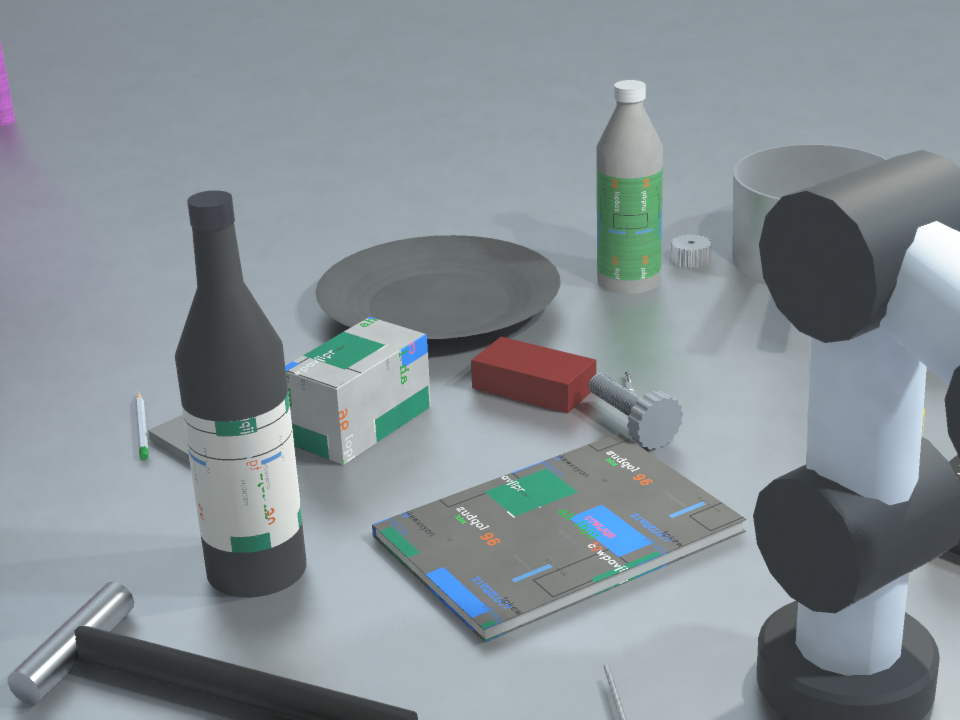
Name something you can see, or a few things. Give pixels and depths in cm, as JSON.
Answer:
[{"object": "plate", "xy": [440, 285], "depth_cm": 163.7}, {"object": "bolt", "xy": [642, 414], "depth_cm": 131.4}]

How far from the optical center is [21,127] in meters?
2.149

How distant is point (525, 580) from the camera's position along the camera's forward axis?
1.160 metres

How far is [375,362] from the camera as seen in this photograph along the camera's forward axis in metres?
1.340

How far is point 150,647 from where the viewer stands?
3.561ft

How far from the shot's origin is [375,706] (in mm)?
1021

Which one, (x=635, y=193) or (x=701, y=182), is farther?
(x=701, y=182)

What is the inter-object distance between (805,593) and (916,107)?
1242 mm

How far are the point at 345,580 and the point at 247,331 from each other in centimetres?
21.7

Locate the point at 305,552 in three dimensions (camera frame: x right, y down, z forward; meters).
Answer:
(-0.133, 0.146, 1.208)

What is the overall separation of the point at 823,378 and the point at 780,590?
271 millimetres

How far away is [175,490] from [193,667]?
271 mm

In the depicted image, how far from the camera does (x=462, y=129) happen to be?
6.794 ft

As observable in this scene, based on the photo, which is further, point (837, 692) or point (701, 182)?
point (701, 182)

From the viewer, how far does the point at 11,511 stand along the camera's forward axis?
1293mm

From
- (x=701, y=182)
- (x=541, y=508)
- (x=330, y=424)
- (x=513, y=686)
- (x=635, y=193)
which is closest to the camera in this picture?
(x=513, y=686)

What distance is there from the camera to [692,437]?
135.4 cm

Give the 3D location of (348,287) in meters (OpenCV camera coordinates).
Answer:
(-0.134, -0.074, 1.620)
